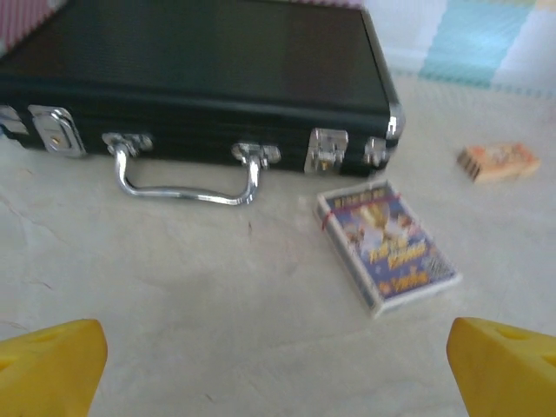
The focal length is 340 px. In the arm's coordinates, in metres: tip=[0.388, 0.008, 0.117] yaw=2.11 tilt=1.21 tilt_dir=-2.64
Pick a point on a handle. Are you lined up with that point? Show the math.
Handle: at (188, 193)
Going straight down, the gripper lands: below the picture
Error right in the picture ≈ -0.054 m
Error up in the picture ≈ 0.141 m
Picture right, in the arm's axes = (cos(yaw), sin(yaw)) = (cos(2.11), sin(2.11)) = (-0.513, 0.858)
Picture up, in the arm's axes = (-sin(yaw), cos(yaw)) = (-0.858, -0.513)
Move = error right × picture right + error up × picture up = -0.054 × (-0.513, 0.858) + 0.141 × (-0.858, -0.513) = (-0.093, -0.119) m
Target = tip + move = (0.388, 0.008) + (-0.093, -0.119) = (0.295, -0.111) m
Distance to move = √((-0.093)² + (-0.119)²) = 0.151 m
Lined up (within 0.02 m)? 0.151 ≥ 0.02, so no
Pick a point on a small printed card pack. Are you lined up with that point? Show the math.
Small printed card pack: at (387, 244)
Going straight down, the gripper lands: below the picture
Error right in the picture ≈ 0.079 m
Error up in the picture ≈ 0.095 m
Picture right, in the arm's axes = (cos(yaw), sin(yaw)) = (cos(2.11), sin(2.11)) = (-0.513, 0.858)
Picture up, in the arm's axes = (-sin(yaw), cos(yaw)) = (-0.858, -0.513)
Move = error right × picture right + error up × picture up = 0.079 × (-0.513, 0.858) + 0.095 × (-0.858, -0.513) = (-0.122, 0.019) m
Target = tip + move = (0.388, 0.008) + (-0.122, 0.019) = (0.266, 0.027) m
Distance to move = √((-0.122)² + 0.019²) = 0.123 m
Lined up (within 0.02 m)? 0.123 ≥ 0.02, so no
